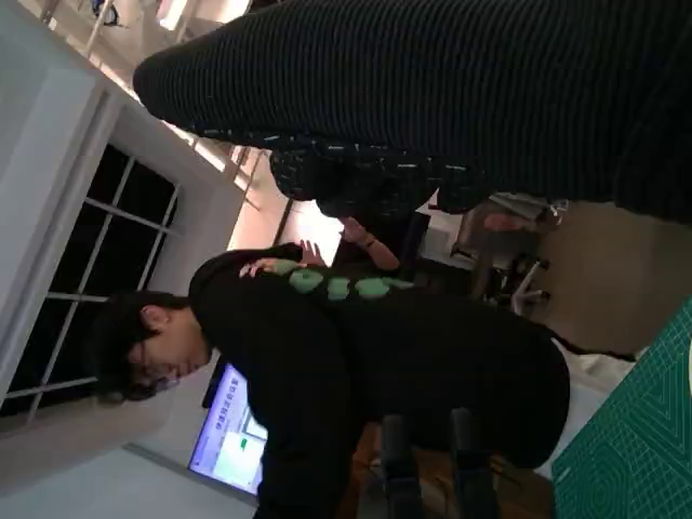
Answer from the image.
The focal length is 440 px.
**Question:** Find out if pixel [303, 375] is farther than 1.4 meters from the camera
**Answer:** No

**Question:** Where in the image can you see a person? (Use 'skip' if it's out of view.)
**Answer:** [357, 367]

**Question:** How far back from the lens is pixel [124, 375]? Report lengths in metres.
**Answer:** 0.778 meters

